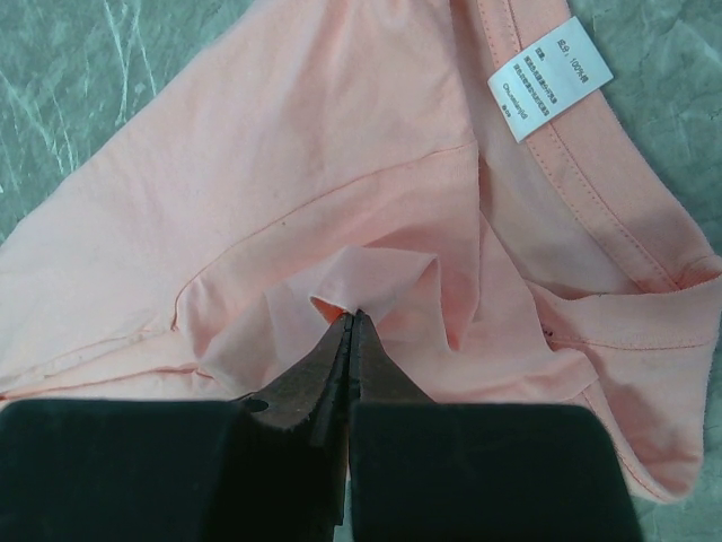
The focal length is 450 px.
Measured from the camera, pixel column 505, row 113 is 161 mm away.
Weighing pixel column 526, row 202 against pixel column 625, row 107 for camera distance, the nearer is pixel column 625, row 107.
From the lens, pixel column 527, row 78 is about 152 mm away.
